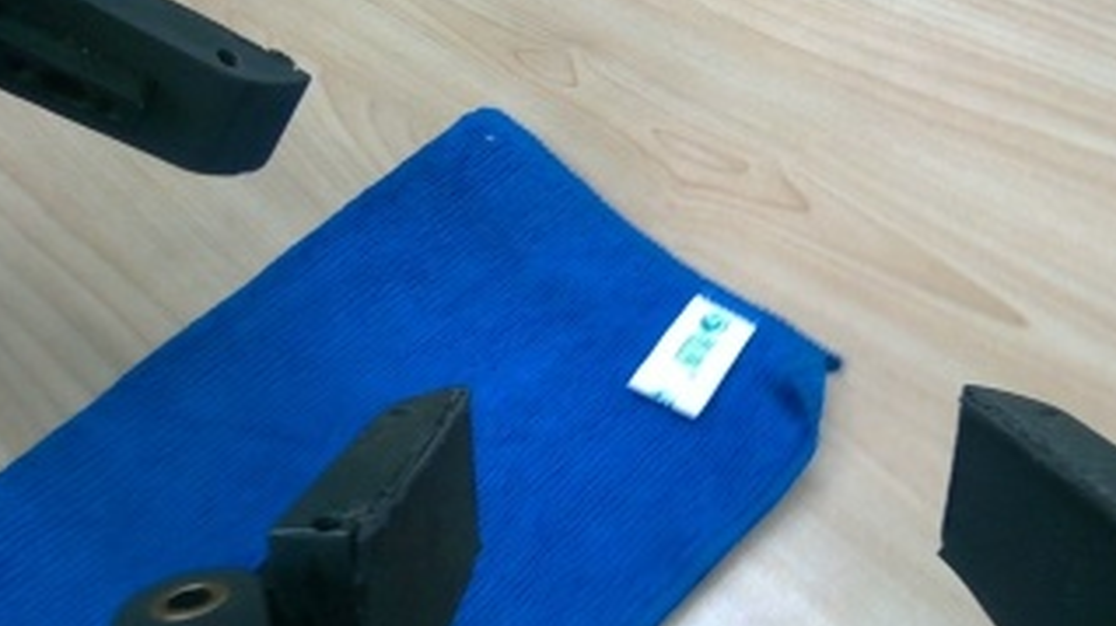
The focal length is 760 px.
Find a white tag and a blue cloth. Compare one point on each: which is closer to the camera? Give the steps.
White tag: at (683, 368), depth ≈ 20.1 cm
Blue cloth: at (477, 281), depth ≈ 22.6 cm
Comparison: 20.1 < 22.6
Closer to the camera: white tag
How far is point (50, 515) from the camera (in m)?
0.198
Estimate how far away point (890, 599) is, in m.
0.176
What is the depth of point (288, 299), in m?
0.229
